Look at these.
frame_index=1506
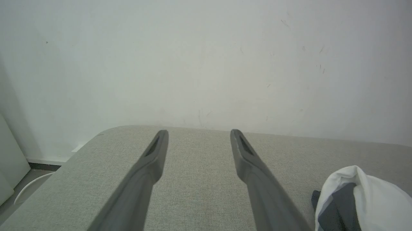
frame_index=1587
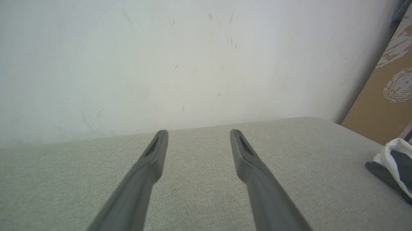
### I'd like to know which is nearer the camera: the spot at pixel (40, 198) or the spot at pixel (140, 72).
the spot at pixel (40, 198)

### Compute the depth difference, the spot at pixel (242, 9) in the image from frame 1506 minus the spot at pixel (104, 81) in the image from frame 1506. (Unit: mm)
-89 mm

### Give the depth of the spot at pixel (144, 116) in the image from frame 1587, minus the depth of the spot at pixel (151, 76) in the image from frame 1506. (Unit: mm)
-104 mm

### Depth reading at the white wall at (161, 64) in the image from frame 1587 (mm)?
419 mm

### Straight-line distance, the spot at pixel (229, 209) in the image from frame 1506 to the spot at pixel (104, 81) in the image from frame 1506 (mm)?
583 mm

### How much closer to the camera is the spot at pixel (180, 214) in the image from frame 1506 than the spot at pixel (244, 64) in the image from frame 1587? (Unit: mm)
300 mm

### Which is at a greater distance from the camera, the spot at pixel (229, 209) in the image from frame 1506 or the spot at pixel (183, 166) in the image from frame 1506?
the spot at pixel (183, 166) in the image from frame 1506

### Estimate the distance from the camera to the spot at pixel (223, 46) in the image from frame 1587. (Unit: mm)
472 mm

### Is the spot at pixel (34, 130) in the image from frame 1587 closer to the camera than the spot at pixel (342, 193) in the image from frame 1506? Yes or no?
no

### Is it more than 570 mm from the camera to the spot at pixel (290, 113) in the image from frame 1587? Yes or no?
yes

